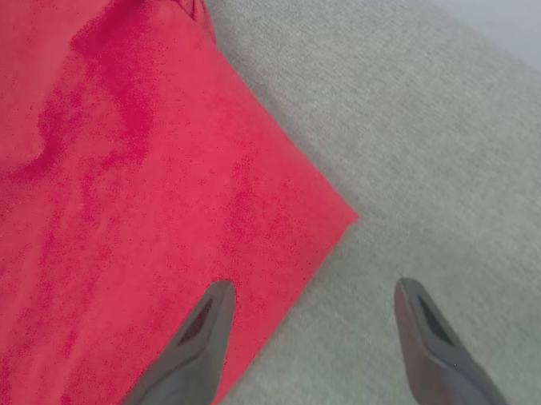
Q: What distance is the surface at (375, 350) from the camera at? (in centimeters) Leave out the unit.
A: 18.8
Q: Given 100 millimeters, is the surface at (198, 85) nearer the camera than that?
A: No.
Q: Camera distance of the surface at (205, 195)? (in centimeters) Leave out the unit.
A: 20.2
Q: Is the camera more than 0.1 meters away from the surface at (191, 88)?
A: Yes.
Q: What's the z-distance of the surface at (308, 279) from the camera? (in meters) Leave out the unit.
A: 0.195
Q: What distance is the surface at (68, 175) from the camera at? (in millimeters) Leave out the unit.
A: 210
